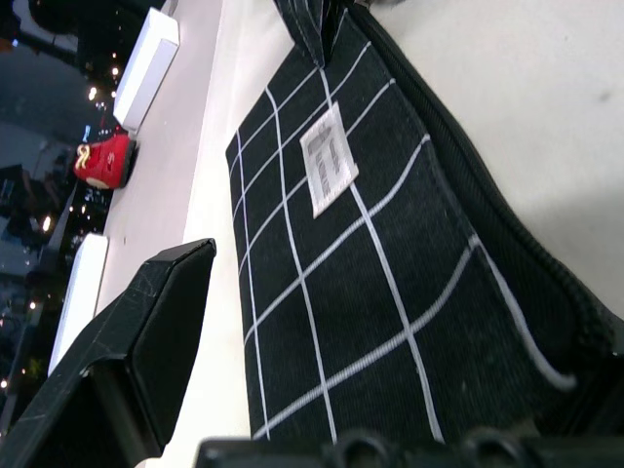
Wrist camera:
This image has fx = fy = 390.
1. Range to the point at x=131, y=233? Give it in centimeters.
I'd estimate 48 cm.
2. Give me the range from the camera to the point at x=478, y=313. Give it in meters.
Roughly 0.09 m from the viewpoint.
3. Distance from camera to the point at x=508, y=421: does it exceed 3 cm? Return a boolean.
true
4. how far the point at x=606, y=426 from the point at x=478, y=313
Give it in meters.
My estimate is 0.03 m.
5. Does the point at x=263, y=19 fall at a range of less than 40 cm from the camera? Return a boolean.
true
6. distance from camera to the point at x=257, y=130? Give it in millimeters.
The depth is 219 mm.
